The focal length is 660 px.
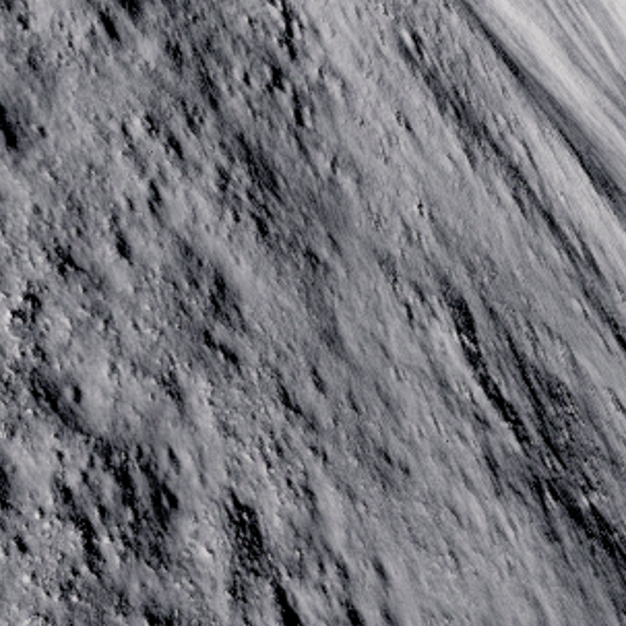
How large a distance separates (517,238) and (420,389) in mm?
13101

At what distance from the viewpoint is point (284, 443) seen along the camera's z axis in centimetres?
1063

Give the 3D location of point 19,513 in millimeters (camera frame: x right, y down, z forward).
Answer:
(-3040, 2066, 7396)

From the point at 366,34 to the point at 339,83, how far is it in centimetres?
557

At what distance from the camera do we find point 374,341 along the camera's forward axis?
561 inches

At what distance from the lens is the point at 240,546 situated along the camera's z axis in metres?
9.08

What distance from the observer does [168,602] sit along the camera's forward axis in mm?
8007

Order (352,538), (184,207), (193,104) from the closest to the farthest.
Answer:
(352,538)
(184,207)
(193,104)

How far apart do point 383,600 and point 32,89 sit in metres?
9.68

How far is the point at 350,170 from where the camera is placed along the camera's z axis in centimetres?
1758

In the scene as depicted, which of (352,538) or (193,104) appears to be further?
(193,104)

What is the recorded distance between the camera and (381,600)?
1027 centimetres

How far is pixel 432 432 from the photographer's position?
13.8 metres

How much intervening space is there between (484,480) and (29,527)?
31.4 ft

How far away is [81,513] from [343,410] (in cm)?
537

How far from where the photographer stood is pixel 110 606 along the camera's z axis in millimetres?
7528

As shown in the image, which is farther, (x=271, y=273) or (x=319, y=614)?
(x=271, y=273)

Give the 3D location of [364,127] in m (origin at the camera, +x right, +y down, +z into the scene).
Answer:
(1.64, -5.73, 19.75)

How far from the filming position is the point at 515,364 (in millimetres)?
18754

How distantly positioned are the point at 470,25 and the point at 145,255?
36.4 metres

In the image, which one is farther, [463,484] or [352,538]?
[463,484]

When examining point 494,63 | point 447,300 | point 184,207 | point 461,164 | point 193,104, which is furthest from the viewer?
point 494,63

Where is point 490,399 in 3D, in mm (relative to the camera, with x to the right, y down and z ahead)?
(4483, 2109, 16372)
